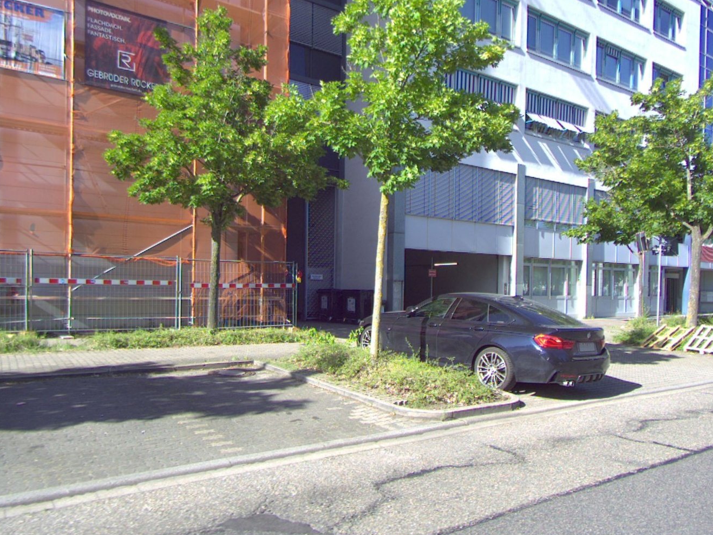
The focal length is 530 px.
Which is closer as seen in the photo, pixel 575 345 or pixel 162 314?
pixel 575 345

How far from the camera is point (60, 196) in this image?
1322 centimetres

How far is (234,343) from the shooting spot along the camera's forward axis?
36.2 ft

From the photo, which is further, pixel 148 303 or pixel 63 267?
pixel 148 303

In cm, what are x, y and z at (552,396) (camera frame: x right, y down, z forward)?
(271, 173, 762)

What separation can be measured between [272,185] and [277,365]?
6.41 meters

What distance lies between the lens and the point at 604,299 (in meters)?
29.3

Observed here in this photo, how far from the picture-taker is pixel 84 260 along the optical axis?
538 inches

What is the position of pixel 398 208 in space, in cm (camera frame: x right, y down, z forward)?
(151, -209, 2017)

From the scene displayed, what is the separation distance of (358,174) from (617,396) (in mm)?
15223

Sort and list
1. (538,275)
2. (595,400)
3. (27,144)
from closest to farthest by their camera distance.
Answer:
(595,400)
(27,144)
(538,275)

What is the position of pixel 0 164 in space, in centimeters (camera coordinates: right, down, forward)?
(-875, -244, 1254)

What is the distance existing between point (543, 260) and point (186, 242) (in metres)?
17.6

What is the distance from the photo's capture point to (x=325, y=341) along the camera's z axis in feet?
30.2

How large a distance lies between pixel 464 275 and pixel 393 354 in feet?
61.2

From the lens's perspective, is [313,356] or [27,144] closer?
[313,356]

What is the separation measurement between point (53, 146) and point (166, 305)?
5.00 metres

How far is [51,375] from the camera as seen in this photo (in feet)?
23.8

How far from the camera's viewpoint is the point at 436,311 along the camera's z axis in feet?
31.9

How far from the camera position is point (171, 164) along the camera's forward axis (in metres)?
10.5

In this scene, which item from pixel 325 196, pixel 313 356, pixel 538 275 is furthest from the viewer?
pixel 538 275

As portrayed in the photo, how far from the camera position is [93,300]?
13837mm

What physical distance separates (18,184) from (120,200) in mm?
2464
